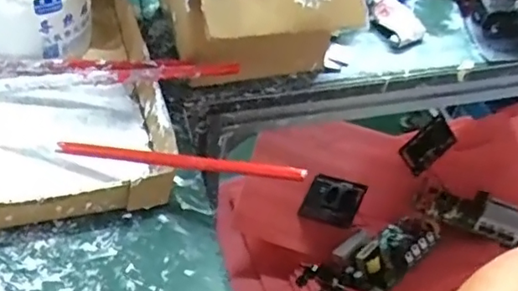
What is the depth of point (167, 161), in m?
0.425
